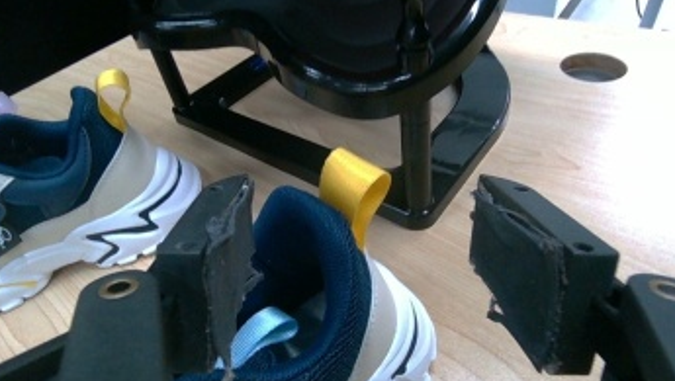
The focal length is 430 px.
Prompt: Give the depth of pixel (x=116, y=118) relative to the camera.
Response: About 251 millimetres.

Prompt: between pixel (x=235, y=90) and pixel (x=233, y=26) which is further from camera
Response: Pixel (x=235, y=90).

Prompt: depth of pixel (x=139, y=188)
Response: About 264 millimetres.

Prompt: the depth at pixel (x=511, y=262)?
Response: About 87 millimetres.

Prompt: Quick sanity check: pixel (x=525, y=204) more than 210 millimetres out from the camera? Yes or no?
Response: No.

